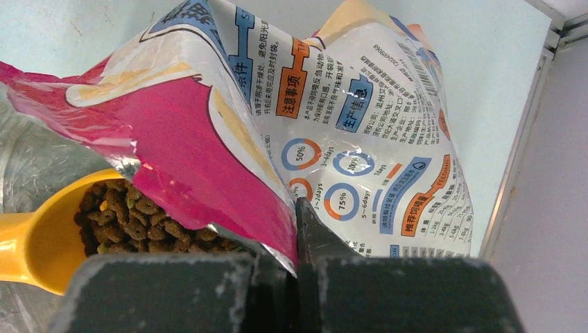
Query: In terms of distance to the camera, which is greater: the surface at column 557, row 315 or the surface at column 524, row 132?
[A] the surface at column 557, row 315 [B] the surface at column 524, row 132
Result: [B] the surface at column 524, row 132
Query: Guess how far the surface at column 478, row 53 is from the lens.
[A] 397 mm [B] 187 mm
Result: [A] 397 mm
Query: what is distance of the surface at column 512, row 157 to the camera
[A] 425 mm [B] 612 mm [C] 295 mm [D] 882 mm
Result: [A] 425 mm
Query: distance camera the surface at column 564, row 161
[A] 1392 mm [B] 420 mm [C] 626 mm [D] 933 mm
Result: [B] 420 mm
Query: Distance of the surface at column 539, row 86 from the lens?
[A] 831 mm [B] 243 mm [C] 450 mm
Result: [C] 450 mm
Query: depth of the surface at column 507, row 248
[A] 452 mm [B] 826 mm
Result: [A] 452 mm
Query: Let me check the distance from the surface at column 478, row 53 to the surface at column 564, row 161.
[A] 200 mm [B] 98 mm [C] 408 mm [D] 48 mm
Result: [A] 200 mm
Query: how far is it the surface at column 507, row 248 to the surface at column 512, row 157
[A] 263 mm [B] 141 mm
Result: [B] 141 mm
